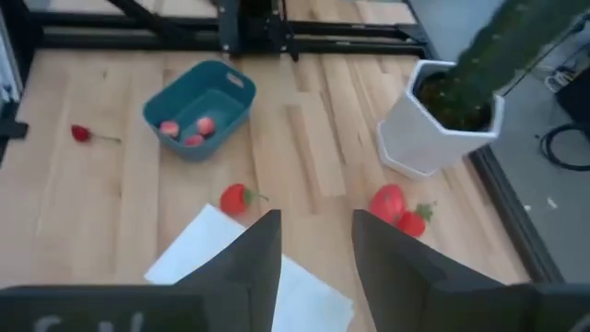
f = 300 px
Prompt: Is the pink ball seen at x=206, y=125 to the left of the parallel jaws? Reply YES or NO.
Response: YES

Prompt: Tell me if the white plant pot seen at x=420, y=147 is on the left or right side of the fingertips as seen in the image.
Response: right

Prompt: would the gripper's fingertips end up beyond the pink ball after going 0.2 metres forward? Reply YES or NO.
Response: NO

